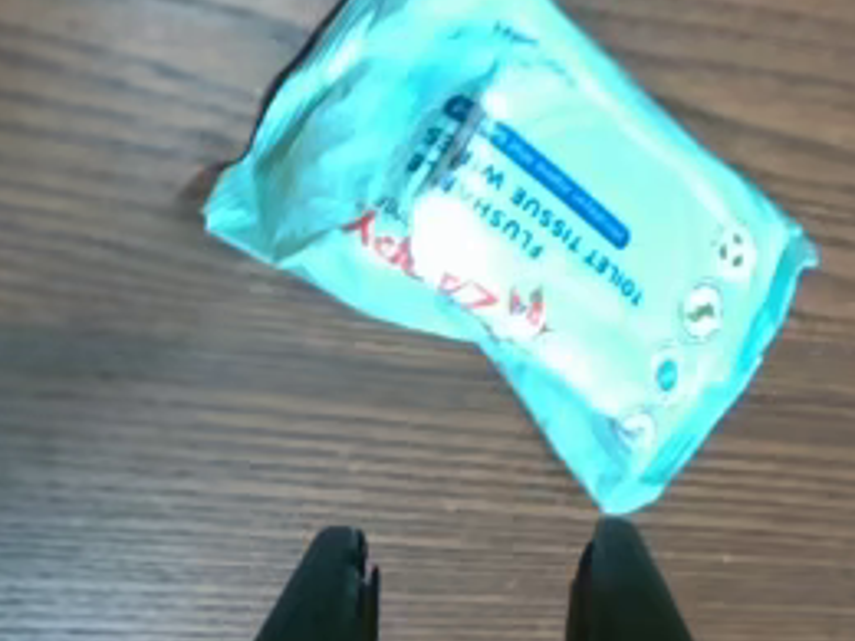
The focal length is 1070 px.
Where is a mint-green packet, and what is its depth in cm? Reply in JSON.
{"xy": [468, 179], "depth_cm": 20.0}
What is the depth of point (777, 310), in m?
0.239
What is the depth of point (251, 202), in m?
0.212
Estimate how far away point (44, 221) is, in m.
0.204
